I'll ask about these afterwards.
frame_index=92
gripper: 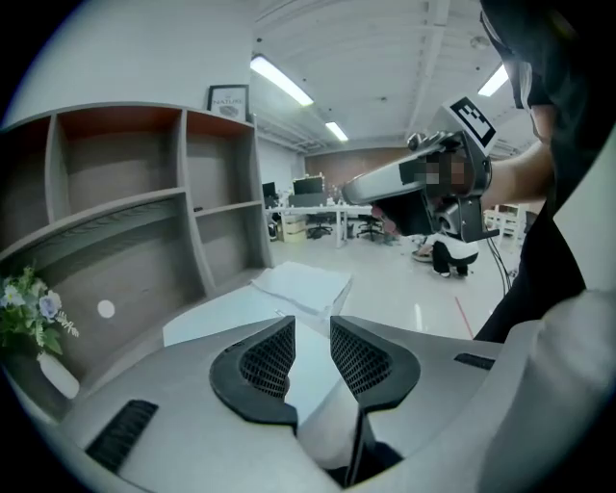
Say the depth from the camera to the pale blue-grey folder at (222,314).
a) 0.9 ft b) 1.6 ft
a
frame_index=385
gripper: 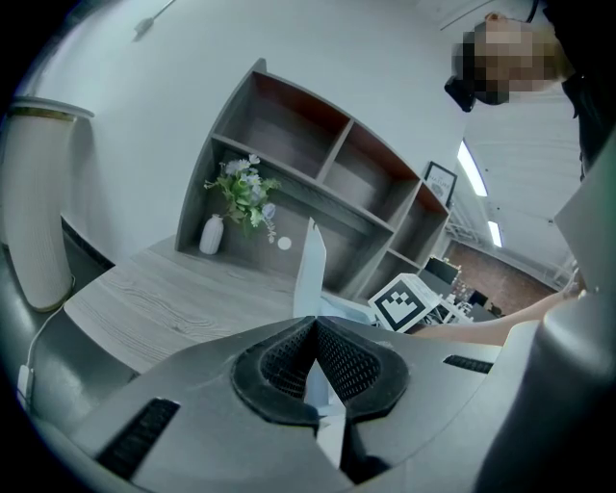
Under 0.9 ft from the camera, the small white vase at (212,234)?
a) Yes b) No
b
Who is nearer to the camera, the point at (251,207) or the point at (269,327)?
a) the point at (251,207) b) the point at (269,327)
b
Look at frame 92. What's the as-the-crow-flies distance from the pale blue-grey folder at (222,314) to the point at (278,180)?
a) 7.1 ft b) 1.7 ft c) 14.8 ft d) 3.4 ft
c
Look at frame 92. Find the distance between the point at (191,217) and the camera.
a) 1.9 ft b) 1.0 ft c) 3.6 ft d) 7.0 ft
b
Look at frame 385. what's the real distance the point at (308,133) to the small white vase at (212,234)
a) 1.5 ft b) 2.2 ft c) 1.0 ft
a
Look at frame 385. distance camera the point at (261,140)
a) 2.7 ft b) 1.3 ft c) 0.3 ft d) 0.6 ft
b
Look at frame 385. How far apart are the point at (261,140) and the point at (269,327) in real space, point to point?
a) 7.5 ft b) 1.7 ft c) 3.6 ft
b
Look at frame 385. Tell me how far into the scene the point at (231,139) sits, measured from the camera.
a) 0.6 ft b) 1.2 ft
b
